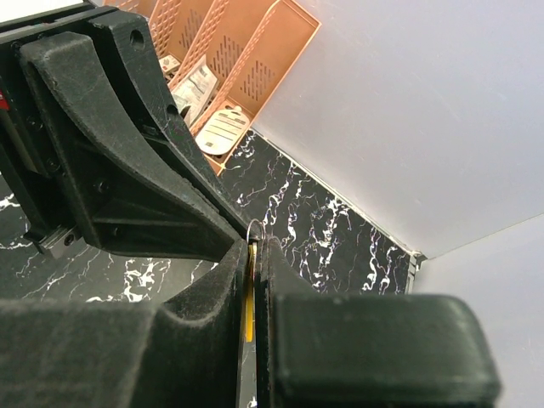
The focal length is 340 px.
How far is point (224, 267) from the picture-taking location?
0.353 feet

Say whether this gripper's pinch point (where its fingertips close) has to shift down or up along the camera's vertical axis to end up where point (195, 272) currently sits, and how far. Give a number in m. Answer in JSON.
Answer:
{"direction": "down", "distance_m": 0.090}

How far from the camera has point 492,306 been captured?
0.620 m

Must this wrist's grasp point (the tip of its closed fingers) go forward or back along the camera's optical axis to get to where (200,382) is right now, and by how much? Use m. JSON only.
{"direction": "back", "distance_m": 0.094}

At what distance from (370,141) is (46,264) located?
2.079 ft

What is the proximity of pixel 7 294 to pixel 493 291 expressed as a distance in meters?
0.796

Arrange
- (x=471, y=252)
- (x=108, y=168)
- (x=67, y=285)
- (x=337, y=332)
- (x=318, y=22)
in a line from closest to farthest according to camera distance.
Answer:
1. (x=337, y=332)
2. (x=108, y=168)
3. (x=67, y=285)
4. (x=318, y=22)
5. (x=471, y=252)

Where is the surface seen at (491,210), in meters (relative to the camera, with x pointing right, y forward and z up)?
(0.479, 0.724, -0.007)

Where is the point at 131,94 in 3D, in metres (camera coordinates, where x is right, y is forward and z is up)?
(-0.058, 0.137, 0.046)

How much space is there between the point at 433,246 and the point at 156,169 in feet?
2.811

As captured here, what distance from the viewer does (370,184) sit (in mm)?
804

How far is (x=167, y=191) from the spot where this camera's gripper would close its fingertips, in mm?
44

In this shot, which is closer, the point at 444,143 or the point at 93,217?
the point at 93,217

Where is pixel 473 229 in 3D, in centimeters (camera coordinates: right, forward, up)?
(46.7, 77.3, -5.1)

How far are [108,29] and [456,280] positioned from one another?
818 millimetres

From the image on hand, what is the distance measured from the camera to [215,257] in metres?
0.167

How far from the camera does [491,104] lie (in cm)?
59.3

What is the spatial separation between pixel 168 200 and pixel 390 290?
2.357 feet

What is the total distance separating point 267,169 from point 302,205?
0.111m

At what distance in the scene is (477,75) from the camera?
57.4 centimetres

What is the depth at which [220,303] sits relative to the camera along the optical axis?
3.04 inches

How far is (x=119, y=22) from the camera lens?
127 mm

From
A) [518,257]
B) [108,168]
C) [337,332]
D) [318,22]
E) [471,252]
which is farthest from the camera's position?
[471,252]

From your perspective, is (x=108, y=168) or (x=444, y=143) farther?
(x=444, y=143)

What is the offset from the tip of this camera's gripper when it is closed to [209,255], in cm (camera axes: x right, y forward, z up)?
(-2.3, 1.8, -0.7)

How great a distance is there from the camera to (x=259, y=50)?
0.665 metres

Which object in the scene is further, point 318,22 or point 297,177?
point 297,177
